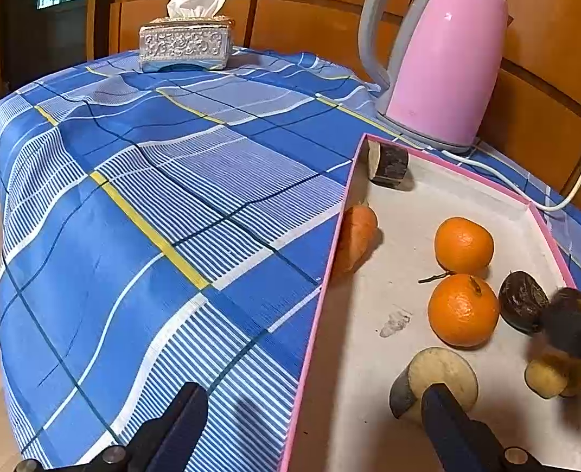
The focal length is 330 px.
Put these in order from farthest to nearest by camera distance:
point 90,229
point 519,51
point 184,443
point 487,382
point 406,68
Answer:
point 519,51 → point 406,68 → point 90,229 → point 487,382 → point 184,443

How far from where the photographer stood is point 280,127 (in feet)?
1.168

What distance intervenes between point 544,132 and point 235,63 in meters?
0.574

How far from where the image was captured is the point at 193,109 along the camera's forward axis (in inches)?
15.02

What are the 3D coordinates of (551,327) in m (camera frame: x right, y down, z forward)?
(0.127, 0.039, 0.121)

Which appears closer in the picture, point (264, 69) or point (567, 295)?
point (567, 295)

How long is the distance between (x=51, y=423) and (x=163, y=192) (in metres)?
0.176

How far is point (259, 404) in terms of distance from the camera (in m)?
0.132

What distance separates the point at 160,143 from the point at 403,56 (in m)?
0.295

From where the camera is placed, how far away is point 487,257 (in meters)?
0.187

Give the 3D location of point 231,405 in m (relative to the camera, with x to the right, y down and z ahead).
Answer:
(-0.028, 0.075, 0.134)

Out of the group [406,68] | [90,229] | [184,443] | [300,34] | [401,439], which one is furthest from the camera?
[300,34]

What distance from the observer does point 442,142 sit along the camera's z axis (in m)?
0.382

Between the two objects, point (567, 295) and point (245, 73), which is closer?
point (567, 295)

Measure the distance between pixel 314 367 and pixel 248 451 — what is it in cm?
5.0

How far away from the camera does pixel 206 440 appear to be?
0.133 m

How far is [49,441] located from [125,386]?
0.070 metres

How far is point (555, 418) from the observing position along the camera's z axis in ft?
0.421

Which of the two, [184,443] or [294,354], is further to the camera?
[294,354]

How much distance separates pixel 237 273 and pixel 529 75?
55.4 cm

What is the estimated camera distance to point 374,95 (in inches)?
20.13

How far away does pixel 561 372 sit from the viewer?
0.130 meters

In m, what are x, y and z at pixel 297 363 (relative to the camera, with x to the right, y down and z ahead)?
(0.003, 0.058, 0.144)
